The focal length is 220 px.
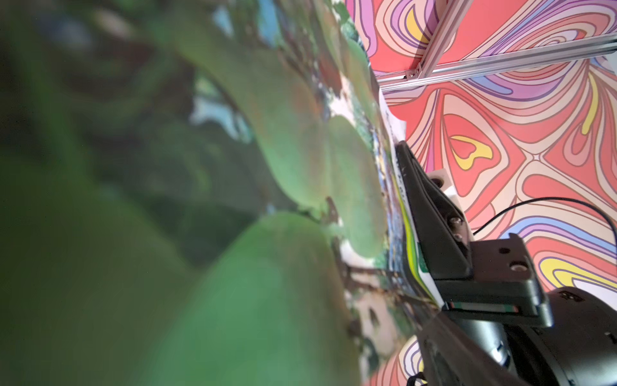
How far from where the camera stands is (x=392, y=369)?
498 millimetres

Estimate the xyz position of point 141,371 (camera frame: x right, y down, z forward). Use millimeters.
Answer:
(-30, 31, 39)

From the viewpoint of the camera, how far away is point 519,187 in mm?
540

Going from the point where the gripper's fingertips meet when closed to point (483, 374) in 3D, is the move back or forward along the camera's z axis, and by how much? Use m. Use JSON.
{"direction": "back", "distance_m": 0.036}

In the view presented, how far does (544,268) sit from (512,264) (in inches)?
22.89

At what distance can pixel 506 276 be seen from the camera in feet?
0.38

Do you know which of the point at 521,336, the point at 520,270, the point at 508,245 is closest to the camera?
the point at 520,270

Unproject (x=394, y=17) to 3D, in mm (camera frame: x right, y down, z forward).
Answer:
(185, -351, 468)

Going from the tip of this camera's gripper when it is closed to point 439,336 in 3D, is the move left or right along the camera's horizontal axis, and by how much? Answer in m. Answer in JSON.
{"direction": "right", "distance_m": 0.046}

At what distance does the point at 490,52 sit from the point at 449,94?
0.14 meters

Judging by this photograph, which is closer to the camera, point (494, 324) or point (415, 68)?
point (494, 324)

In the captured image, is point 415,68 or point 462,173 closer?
point 462,173

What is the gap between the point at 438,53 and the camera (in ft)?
1.73

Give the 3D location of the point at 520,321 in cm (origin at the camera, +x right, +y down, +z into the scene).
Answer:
(11.4, 6.7, 11.6)

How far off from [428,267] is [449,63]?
2.242 feet

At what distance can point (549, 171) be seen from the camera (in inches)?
21.22

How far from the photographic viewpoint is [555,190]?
52.8cm

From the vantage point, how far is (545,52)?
584 mm

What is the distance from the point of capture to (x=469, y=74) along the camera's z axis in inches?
24.15

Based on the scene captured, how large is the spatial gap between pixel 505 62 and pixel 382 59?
35.3 cm

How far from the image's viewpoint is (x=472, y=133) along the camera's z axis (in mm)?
584

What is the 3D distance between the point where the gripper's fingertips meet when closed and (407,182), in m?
0.10

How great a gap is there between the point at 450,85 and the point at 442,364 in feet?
2.41

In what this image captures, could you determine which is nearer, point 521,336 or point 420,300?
point 420,300

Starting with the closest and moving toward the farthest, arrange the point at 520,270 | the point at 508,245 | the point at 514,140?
the point at 520,270 → the point at 508,245 → the point at 514,140

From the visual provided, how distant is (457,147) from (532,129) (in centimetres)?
19.5

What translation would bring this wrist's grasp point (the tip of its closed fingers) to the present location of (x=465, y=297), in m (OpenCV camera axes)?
(0.091, 0.008, 0.031)
